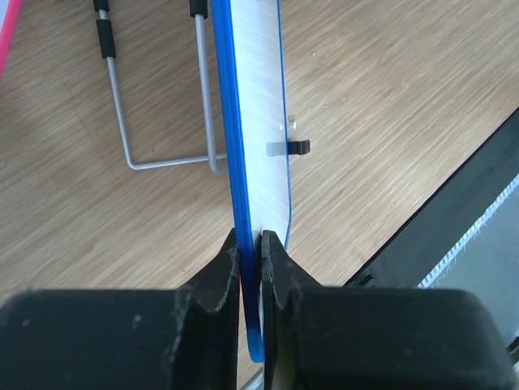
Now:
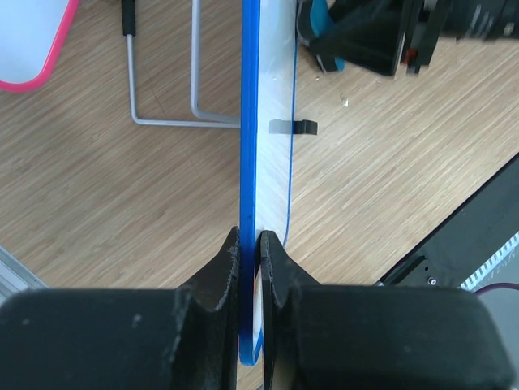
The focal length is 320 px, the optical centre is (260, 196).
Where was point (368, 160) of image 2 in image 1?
[317, 183]
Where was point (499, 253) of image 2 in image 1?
[438, 266]
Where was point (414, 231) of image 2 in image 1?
[362, 251]
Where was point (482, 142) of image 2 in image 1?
[424, 163]
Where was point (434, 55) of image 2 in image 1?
[379, 79]
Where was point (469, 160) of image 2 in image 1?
[412, 180]
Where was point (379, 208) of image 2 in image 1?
[328, 230]
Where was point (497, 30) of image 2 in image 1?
moved
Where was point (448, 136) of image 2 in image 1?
[393, 158]
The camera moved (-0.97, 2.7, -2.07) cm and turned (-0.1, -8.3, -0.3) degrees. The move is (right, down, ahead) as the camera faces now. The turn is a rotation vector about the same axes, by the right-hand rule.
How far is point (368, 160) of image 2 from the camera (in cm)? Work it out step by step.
In image 1: (317, 183)
Lens distortion: small
With the camera's turn undone = (317, 183) rotated by (0.1, 8.3, 0.3) degrees = (367, 182)
Disparity in y = 182 - 160 = 22 px
Pixels from centre = 182 - 196 = -14 px
Depth = (focal length · move down - pixels from centre · move ahead) / disparity = (320 · 2.7 - (-14) · (-2.07)) / 22 = (864 - 28.98) / 22 = 835.02 / 22 = 38.0 cm
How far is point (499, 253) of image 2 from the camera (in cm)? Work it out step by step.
In image 1: (438, 266)
Lens distortion: small
With the camera's turn undone = (438, 266) rotated by (0.1, 8.3, 0.3) degrees = (504, 274)
Disparity in y = 274 - 253 = 21 px
Pixels from centre = 274 - 196 = 78 px
Depth = (focal length · move down - pixels from centre · move ahead) / disparity = (320 · 2.7 - 78 · (-2.07)) / 21 = (864 - (-161.46)) / 21 = 1025.46 / 21 = 48.8 cm
